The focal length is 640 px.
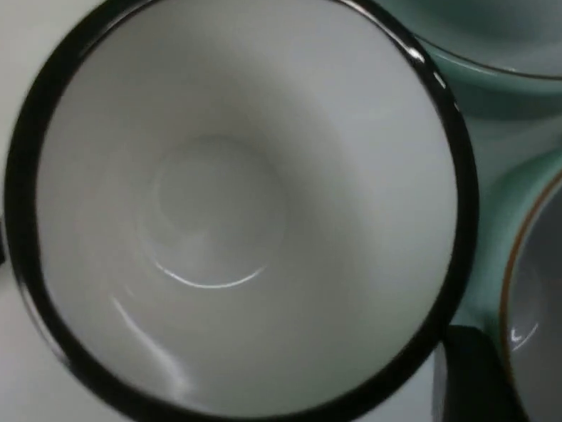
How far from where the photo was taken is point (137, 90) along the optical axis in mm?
124

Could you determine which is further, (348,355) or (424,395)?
(424,395)

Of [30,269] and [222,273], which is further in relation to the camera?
[222,273]

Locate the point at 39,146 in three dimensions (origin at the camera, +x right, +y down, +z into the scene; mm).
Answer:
(-38, -10, 103)

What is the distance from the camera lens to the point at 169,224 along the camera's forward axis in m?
0.165

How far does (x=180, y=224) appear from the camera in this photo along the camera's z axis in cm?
16.6

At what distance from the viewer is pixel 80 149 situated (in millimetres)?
116

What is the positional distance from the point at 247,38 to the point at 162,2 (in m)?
0.019

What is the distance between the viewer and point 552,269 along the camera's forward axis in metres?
0.189

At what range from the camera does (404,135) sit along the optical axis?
0.402 feet

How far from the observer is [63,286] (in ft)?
0.342

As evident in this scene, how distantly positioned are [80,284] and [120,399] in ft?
0.071

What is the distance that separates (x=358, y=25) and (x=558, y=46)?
10.3 centimetres

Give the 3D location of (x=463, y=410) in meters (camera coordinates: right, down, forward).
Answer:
(0.027, 0.030, 0.096)

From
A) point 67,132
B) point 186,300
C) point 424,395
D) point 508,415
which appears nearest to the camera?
point 508,415

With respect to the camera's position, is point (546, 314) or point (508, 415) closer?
point (508, 415)

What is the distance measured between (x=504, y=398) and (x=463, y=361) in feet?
0.039

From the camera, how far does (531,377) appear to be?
189 mm

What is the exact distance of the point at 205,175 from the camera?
0.168 meters

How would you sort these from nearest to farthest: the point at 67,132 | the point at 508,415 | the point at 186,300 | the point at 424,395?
the point at 508,415, the point at 67,132, the point at 186,300, the point at 424,395

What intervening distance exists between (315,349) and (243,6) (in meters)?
0.066

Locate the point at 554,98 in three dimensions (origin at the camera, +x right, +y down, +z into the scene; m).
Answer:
(0.088, -0.036, 0.204)
